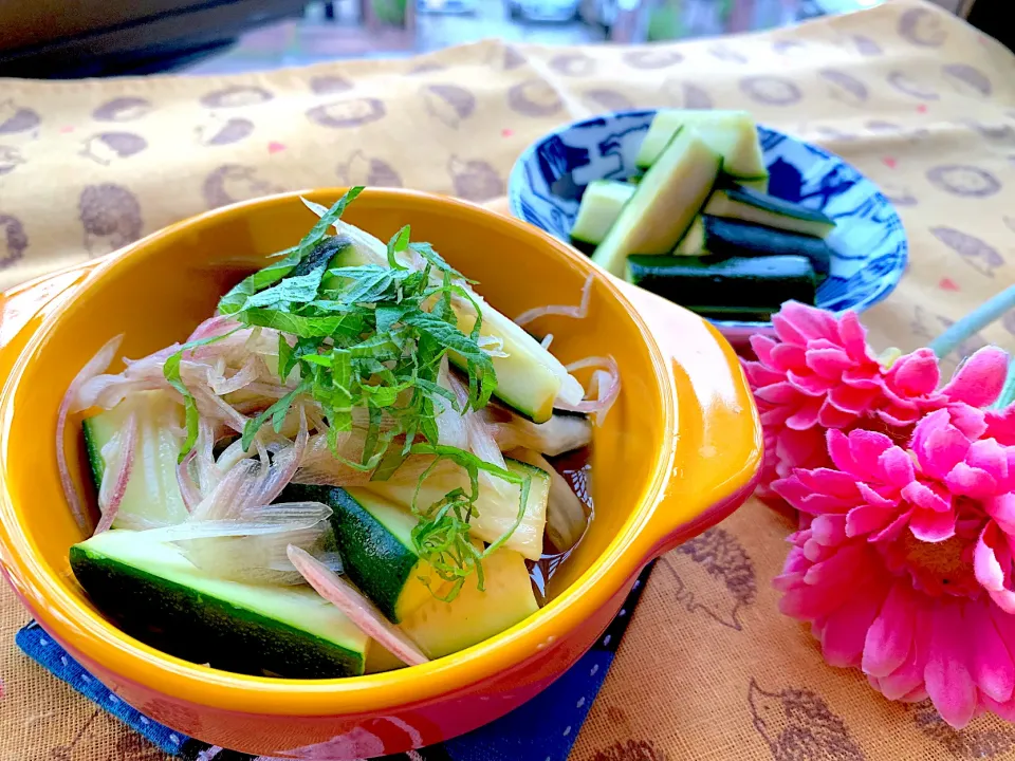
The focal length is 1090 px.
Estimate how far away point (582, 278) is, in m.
0.24
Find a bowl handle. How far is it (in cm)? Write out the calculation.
Location: (699, 416)
Edge pixels: (670, 302), (718, 521)
Size in pixels = sqrt((718 - 670)^2 + (521 - 302)^2) = 224 px
True size ≈ 4.4 cm
Depth = focal length * true size / size in pixels = 1090 * 4.4 / 224 = 21.4 cm
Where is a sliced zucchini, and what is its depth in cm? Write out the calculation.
Location: (215, 611)
Edge pixels: (71, 562), (363, 662)
Size in pixels = sqrt((363 - 71)^2 + (662 - 562)^2) = 309 px
True size ≈ 5.4 cm
Depth = focal length * true size / size in pixels = 1090 * 5.4 / 309 = 19.0 cm
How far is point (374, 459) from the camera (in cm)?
20.2
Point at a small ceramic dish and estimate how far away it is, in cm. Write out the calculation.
Location: (790, 180)
Edge pixels: (523, 154), (907, 246)
Size in pixels = sqrt((907 - 523)^2 + (246 - 154)^2) = 395 px
True size ≈ 12.3 cm
Depth = focal length * true size / size in pixels = 1090 * 12.3 / 395 = 33.9 cm
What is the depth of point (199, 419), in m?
0.22
